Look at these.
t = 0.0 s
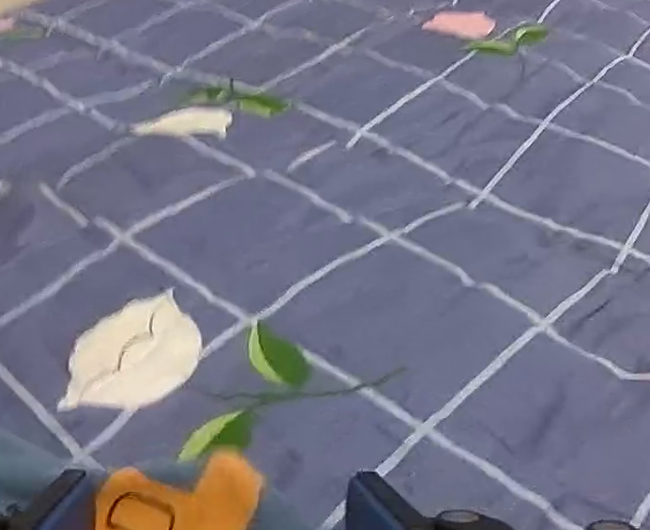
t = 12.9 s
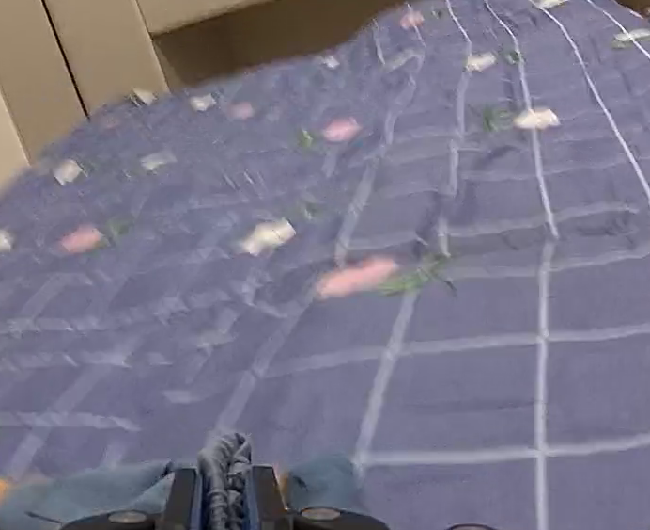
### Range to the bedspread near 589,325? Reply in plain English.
Around 29.9 centimetres.

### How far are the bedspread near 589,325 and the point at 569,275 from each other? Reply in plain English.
The distance is about 4.7 centimetres.

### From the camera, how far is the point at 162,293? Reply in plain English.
Close to 48.9 centimetres.

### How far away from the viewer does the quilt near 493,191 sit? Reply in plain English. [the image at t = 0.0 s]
I'd say 29.3 centimetres.

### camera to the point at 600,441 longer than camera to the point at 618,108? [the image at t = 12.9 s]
no

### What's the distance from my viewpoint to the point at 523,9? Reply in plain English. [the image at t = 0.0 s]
45.3 centimetres, roughly.

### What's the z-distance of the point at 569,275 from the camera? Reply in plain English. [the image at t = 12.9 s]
Its depth is about 34.0 centimetres.

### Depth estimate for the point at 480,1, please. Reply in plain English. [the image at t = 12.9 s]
111.9 centimetres from the camera.

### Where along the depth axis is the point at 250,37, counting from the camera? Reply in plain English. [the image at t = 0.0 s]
Roughly 41.2 centimetres.

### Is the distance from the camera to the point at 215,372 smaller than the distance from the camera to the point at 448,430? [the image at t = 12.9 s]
no

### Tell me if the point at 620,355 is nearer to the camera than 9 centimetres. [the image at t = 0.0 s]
no

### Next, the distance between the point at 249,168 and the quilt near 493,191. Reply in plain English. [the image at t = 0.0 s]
Looks like 10.5 centimetres.

